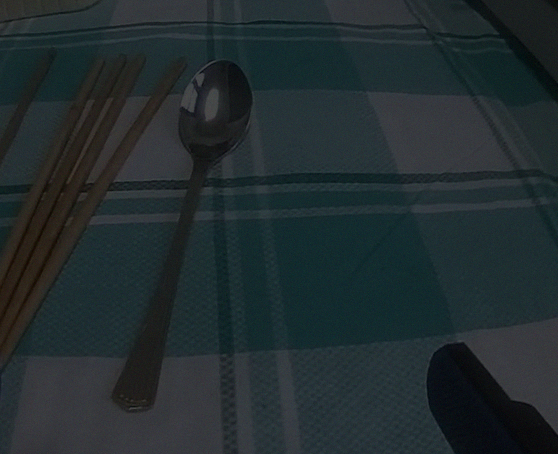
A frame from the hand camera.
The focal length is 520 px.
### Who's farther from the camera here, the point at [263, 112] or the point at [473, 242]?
The point at [263, 112]

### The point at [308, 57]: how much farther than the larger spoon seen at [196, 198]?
Around 9.6 centimeters

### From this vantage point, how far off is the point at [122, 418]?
Around 16.9 centimeters

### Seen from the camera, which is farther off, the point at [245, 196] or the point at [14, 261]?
The point at [245, 196]

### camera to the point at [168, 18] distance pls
Around 36.1 centimeters

